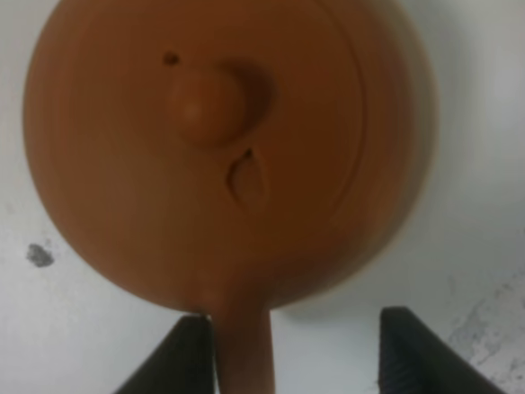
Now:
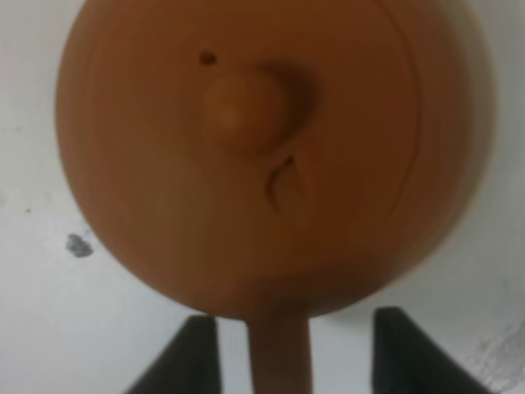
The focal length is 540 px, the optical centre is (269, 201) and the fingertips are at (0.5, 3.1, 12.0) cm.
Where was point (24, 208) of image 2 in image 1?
out of view
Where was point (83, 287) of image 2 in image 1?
[45, 297]
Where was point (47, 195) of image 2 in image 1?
[6, 205]
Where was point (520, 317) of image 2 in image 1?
[466, 311]
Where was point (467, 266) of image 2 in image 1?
[414, 264]
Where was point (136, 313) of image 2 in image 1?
[100, 320]
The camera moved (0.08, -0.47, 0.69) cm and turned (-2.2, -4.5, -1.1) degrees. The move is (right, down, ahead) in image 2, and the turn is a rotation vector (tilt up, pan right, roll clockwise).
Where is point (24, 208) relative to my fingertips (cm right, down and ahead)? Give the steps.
Same point in image 1: out of view, so can't triangulate
Estimated depth ≈ 17.2 cm
Right of the camera = (x - centre x) * depth / focal length = (24 - 269) * 17.2 / 540 = -7.8 cm
Down from the camera = (y - centre y) * depth / focal length = (208 - 201) * 17.2 / 540 = 0.2 cm
Offset = (right, down, depth) - fingertips = (-7.8, 0.2, 17.2) - (0.5, 3.1, 12.0) = (-8.3, -2.9, 5.2) cm
If I closed now, would that point be between the fingertips? no
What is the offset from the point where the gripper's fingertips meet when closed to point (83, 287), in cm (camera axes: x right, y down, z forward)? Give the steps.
Same point in image 1: (45, 297)
Lens distortion: small
Without the rotation = (45, 297) rotated by (2.2, 4.5, 1.1) degrees = (93, 270)
Shift in y = 270 - 287 = -17 px
Pixels from centre = 270 - 201 = 69 px
Depth = (focal length * move down - pixels from centre * move ahead) / shift = (540 * (-0.47) - 69 * 0.69) / (-17) = (-253.8 - 47.61) / (-17) = -301.41 / (-17) = 17.7 cm
Right of the camera = (x - centre x) * depth / focal length = (83 - 269) * 17.7 / 540 = -6.1 cm
Down from the camera = (y - centre y) * depth / focal length = (287 - 201) * 17.7 / 540 = 2.8 cm
Offset = (right, down, depth) - fingertips = (-6.1, 2.8, 17.7) - (0.5, 3.1, 12.0) = (-6.6, -0.3, 5.7) cm
If I closed now, would that point be between the fingertips? no
